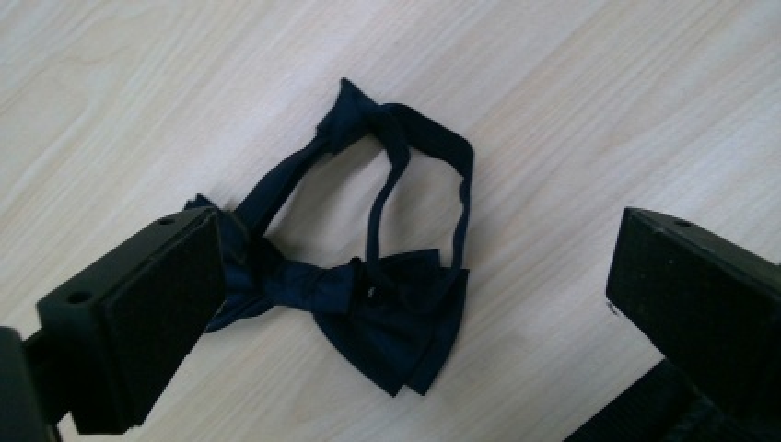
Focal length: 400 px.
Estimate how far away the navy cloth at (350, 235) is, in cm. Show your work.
Physical size ≈ 8.4 cm
Endpoints: (320, 326), (396, 103)
Size in the image = sqrt((396 - 320)^2 + (326 - 103)^2) = 236 px
Distance from the camera = focal length * physical size / size in the image = 400 * 8.4 / 236 = 14.2 cm
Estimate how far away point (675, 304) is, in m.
0.08
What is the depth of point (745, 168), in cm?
13.9
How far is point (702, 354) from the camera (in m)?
0.07
